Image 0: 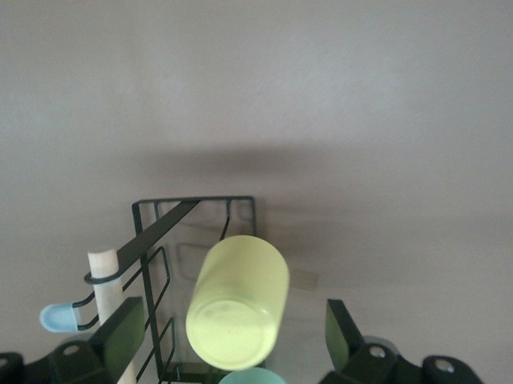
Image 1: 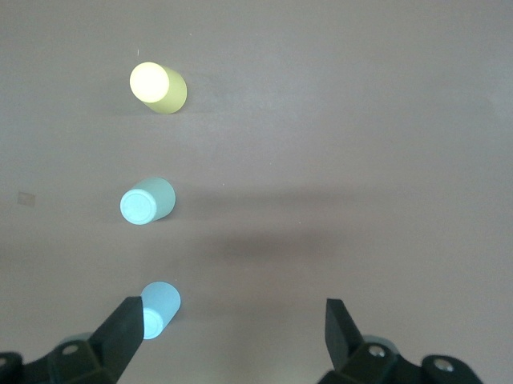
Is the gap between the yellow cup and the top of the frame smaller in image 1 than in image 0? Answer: yes
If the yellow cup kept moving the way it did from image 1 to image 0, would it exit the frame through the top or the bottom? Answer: the bottom
